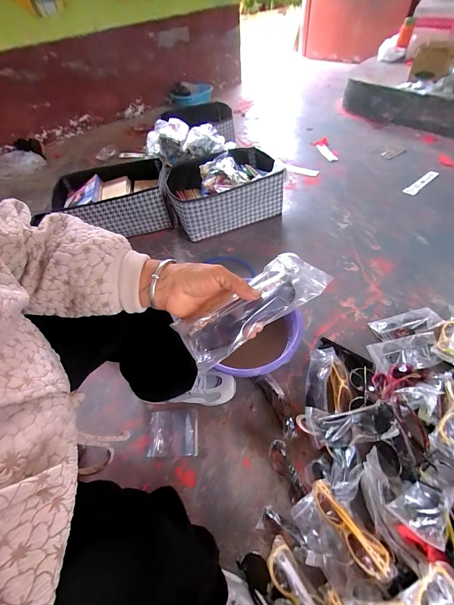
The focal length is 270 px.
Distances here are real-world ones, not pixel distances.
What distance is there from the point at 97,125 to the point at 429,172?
2.157 m

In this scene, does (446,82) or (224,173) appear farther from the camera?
(446,82)

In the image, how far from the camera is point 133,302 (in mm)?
320

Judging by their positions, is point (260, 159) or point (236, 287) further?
point (260, 159)

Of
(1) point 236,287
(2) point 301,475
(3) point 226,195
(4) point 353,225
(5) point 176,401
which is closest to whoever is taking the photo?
(1) point 236,287

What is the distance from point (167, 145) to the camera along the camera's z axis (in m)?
1.240

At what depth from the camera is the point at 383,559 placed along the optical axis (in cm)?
42.7

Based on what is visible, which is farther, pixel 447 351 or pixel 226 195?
pixel 226 195

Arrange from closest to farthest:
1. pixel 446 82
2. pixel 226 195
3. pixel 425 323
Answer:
1. pixel 425 323
2. pixel 226 195
3. pixel 446 82

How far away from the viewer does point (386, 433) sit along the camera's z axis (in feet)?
1.836

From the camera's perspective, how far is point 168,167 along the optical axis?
1.237 m

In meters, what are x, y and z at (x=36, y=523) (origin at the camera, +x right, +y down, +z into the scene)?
(-0.122, 0.141, 0.172)

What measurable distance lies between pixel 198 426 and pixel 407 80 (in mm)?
2705

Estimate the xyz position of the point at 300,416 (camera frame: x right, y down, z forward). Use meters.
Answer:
(0.175, 0.271, 0.641)

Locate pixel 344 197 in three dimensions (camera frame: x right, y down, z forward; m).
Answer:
(0.549, -0.495, 1.262)

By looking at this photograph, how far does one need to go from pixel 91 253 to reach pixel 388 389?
669 mm

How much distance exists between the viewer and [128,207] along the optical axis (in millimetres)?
1034

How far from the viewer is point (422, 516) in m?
0.454

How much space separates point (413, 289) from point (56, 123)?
2.259 m

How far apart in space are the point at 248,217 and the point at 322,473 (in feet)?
2.993

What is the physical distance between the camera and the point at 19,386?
0.191 meters

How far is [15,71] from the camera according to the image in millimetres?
1532

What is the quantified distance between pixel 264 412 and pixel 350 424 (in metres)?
0.192
